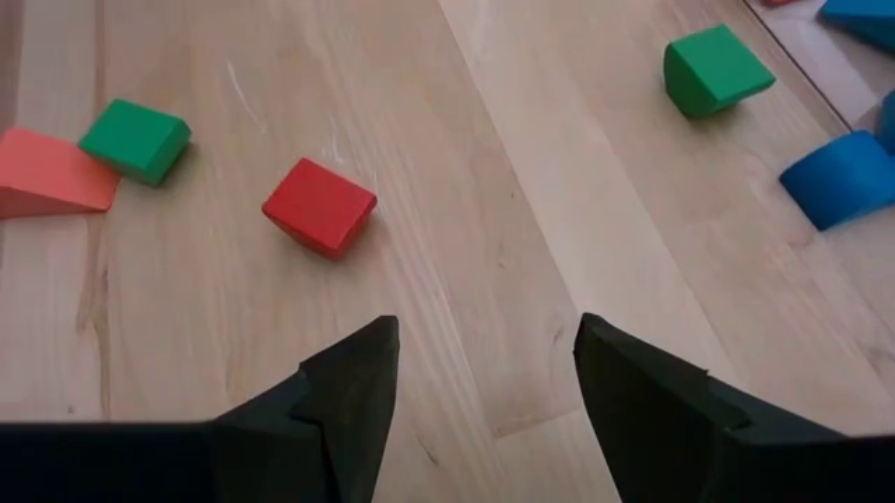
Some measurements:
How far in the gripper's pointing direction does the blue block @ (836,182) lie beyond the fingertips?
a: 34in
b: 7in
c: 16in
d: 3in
d

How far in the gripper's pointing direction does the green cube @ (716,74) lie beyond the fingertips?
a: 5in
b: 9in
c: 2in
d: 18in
a

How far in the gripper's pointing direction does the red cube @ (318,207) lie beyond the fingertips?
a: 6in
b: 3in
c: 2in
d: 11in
b

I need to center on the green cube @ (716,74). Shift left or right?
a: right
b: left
a

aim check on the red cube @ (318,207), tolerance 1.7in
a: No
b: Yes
a

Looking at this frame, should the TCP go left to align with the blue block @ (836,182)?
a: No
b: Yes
a

